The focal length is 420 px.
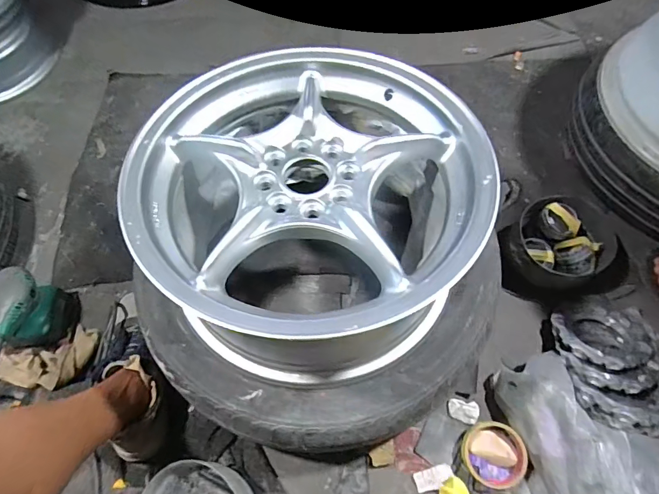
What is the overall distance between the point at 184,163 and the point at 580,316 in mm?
675

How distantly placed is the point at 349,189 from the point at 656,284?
605 millimetres

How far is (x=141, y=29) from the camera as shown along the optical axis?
1101 millimetres

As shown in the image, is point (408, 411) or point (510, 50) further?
point (510, 50)

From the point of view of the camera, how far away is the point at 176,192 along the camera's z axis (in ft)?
1.697

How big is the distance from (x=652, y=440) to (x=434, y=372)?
1.029ft

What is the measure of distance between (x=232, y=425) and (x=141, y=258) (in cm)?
25.5

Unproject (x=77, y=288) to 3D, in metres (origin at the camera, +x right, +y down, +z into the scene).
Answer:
(-0.475, 0.077, 0.759)

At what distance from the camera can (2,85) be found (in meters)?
0.985

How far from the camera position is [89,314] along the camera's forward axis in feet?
2.420

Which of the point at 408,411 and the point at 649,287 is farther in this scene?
the point at 649,287

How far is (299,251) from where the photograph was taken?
30.35 inches

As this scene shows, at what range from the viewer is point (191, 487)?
22.36 inches

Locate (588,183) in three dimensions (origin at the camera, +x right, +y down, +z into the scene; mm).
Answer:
(508, -125, 848)

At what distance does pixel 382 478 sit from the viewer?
61.5cm

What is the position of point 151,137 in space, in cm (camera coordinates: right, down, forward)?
(-21.3, -13.1, 48.6)

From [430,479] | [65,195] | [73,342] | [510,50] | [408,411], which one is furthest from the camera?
[510,50]

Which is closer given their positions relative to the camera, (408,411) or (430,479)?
(408,411)

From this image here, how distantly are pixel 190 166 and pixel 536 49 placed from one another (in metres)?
0.928

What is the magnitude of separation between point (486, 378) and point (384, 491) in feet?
0.771

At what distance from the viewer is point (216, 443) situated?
24.51 inches

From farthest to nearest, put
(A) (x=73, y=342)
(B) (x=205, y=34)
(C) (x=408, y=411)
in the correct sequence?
(B) (x=205, y=34)
(A) (x=73, y=342)
(C) (x=408, y=411)

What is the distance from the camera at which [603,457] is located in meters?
0.558
